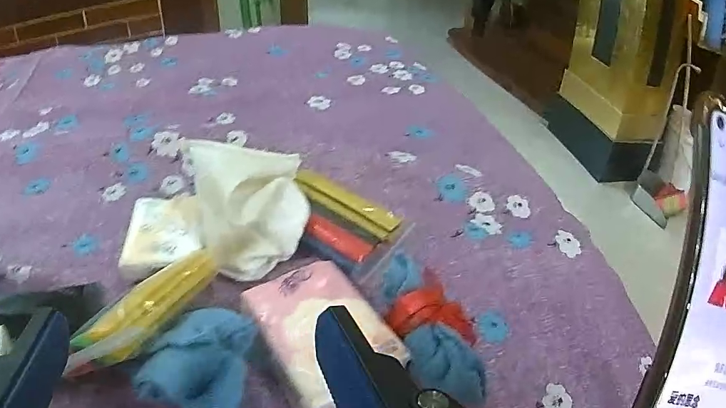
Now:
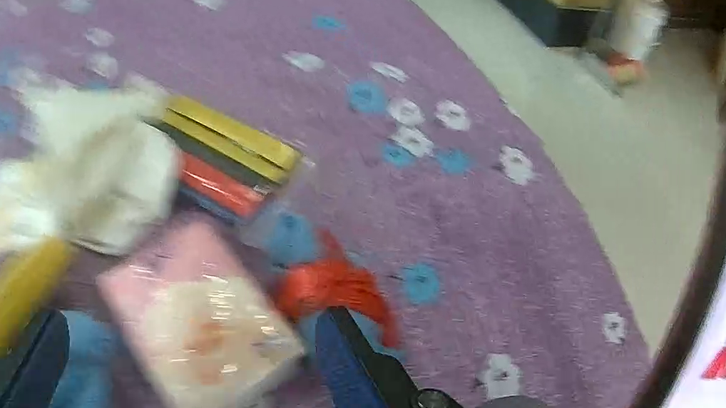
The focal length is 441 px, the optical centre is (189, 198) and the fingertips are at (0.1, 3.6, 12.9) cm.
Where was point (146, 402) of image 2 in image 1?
[270, 397]
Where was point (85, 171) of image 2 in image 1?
[236, 208]
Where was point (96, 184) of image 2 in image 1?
[247, 219]
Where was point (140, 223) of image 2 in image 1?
[272, 259]
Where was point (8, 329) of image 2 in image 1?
[165, 318]
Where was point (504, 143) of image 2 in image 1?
[558, 228]
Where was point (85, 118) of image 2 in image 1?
[240, 164]
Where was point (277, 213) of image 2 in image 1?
[388, 258]
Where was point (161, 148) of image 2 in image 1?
[298, 199]
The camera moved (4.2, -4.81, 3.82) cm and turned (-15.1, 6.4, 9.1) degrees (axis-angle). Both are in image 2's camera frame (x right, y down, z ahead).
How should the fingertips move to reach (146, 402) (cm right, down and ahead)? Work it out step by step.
Same point in image 1: (270, 397)
Lens distortion: noticeable, but triangulation still works here
With the camera's turn undone = (270, 397) rotated by (15.1, -6.4, -9.1) degrees = (235, 258)
Disparity in y = 258 - 402 = -144 px
Pixels from centre = 258 - 198 = 60 px
Depth = (focal length × move down - pixels from centre × move ahead) / disparity = (441 × (-4.81) - 60 × 3.82) / (-144) = (-2121.21 - 229.2) / (-144) = -2350.41 / (-144) = 16.3 cm
Right of the camera ≈ -1.7 cm
Down from the camera ≈ 8.2 cm
Offset = (right, down, depth) - fingertips = (-1.7, 8.2, 16.3) - (0.1, 3.6, 12.9) = (-1.8, 4.6, 3.4) cm
Between the fingers? no
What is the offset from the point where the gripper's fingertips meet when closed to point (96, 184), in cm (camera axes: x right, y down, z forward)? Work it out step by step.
Same point in image 1: (247, 219)
Lens distortion: small
With the camera's turn undone = (247, 219) rotated by (15.1, -6.4, -9.1) degrees = (191, 96)
Disparity in x = 191 - 96 = 95 px
Pixels from centre = 191 - 189 = 2 px
Depth = (focal length × move right - pixels from centre × move ahead) / disparity = (441 × 4.2 - 2 × 3.82) / 95 = (1852.2 - 7.64) / 95 = 1844.56 / 95 = 19.4 cm
Right of the camera = (x - centre x) × depth / focal length = (96 - 189) × 19.4 / 441 = -4.1 cm
Down from the camera = (y - centre y) × depth / focal length = (184 - 198) × 19.4 / 441 = -0.6 cm
Offset = (right, down, depth) - fingertips = (-4.1, -0.6, 19.4) - (0.1, 3.6, 12.9) = (-4.2, -4.2, 6.5) cm
Between the fingers? no
